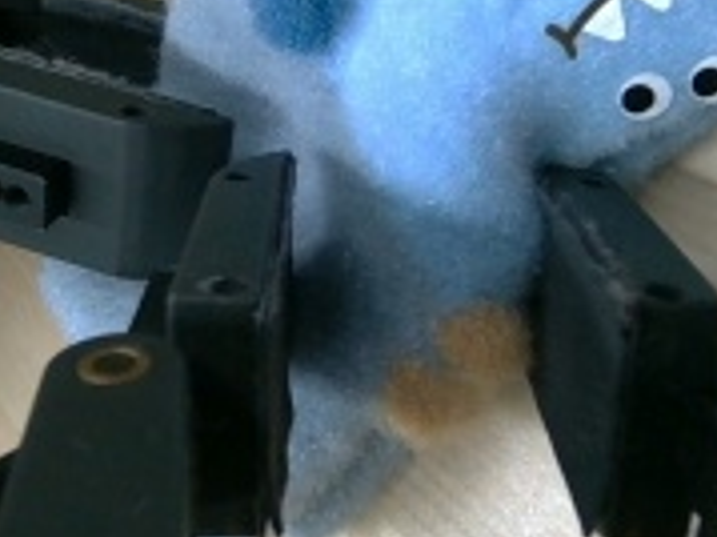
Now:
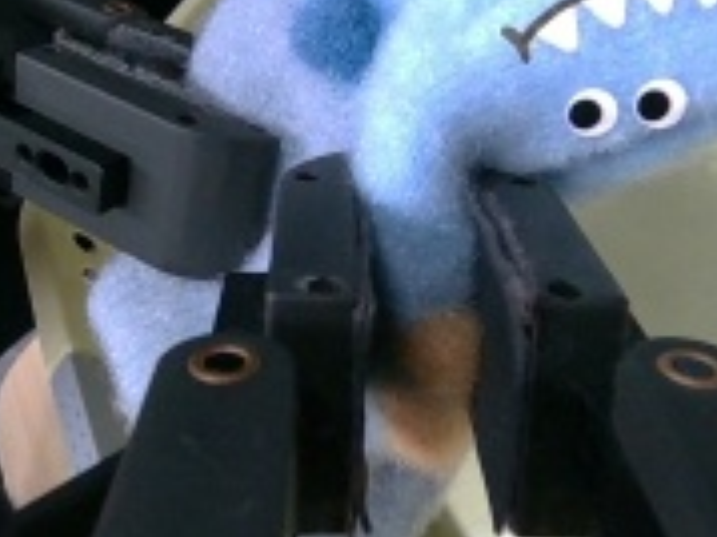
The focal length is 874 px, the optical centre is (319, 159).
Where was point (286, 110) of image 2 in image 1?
moved
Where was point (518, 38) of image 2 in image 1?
moved
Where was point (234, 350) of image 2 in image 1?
on the gripper
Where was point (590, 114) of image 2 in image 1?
moved
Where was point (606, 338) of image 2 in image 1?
on the gripper
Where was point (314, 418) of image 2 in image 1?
on the gripper
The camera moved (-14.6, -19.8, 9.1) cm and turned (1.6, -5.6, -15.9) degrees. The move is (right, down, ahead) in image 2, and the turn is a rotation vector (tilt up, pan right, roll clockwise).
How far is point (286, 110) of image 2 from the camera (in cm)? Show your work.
In image 1: it moved, so can't triangulate
Estimated depth ≈ 10.9 cm
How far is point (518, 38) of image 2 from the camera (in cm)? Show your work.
In image 1: it moved, so can't triangulate
Estimated depth ≈ 8.4 cm
